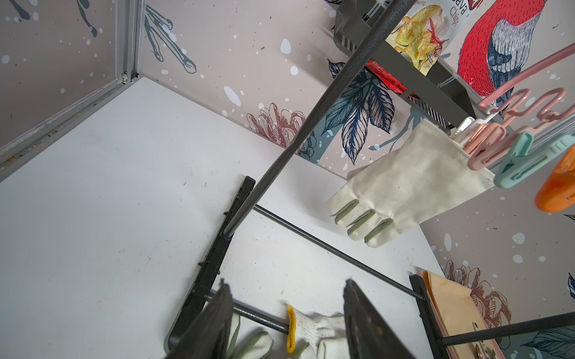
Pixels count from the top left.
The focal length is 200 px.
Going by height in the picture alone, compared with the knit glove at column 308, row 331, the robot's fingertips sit higher.
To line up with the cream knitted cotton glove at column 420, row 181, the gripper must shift right.
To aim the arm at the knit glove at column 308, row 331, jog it 4 cm to the right and 28 cm down.
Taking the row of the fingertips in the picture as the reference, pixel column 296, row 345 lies below it.
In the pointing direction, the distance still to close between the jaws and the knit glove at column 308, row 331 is 13 cm.
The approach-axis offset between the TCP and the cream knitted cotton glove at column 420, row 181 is 22 cm.
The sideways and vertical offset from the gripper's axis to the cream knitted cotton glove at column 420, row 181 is 21 cm to the right and 6 cm down.
